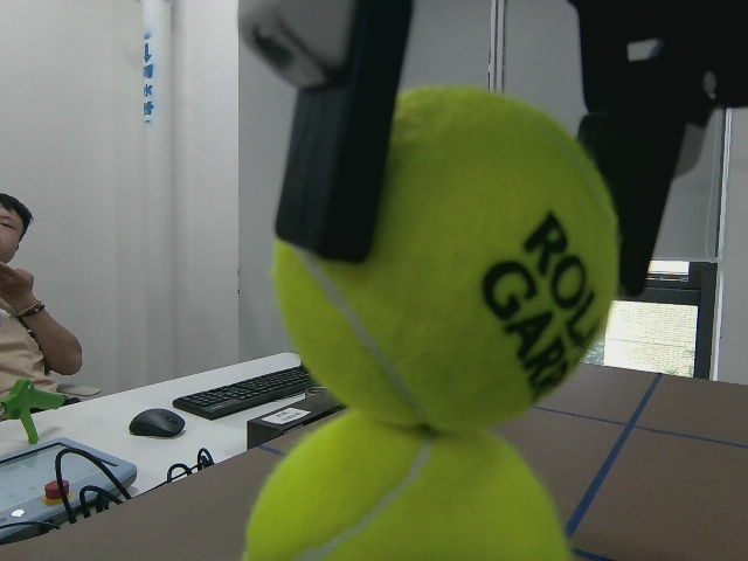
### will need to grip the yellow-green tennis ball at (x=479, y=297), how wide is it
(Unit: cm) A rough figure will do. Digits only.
7

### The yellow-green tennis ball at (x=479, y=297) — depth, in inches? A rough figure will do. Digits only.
4

